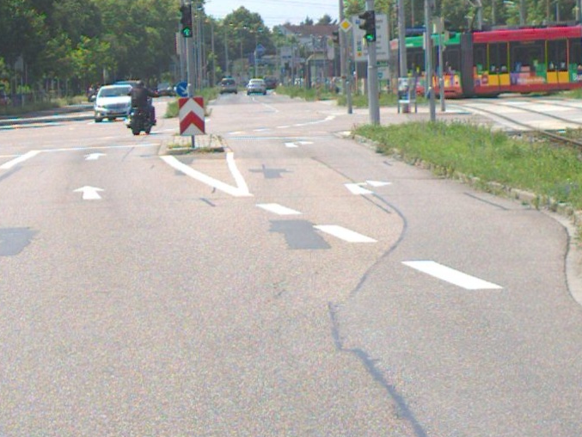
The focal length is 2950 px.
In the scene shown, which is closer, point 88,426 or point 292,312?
point 88,426

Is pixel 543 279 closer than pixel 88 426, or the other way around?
pixel 88 426

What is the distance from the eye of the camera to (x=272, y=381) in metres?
15.0

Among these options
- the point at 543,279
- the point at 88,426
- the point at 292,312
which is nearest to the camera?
the point at 88,426

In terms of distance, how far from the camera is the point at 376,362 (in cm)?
1605

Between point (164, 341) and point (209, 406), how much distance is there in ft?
11.6

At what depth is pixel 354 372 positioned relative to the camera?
15.5 m

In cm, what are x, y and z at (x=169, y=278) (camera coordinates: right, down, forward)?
(-93, 45, 2250)

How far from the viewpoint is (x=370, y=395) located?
47.3ft

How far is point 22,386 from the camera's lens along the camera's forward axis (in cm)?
1498

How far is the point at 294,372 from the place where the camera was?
1561 centimetres

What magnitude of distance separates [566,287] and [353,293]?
58.6 inches

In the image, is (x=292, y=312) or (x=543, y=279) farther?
(x=543, y=279)

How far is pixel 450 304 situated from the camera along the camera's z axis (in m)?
19.5

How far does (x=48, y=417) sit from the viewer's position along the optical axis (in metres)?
13.6

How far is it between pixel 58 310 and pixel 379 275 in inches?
134

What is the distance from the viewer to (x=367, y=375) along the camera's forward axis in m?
15.3

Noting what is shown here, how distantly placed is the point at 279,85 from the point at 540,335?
42.2m

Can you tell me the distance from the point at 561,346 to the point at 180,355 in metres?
2.13

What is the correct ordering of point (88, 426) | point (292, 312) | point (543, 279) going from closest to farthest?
point (88, 426) → point (292, 312) → point (543, 279)

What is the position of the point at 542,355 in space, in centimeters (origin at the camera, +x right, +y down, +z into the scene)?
(136, 74, 1604)

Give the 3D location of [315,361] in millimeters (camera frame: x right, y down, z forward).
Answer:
(134, 775, 16086)

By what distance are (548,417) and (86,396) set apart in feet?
7.85
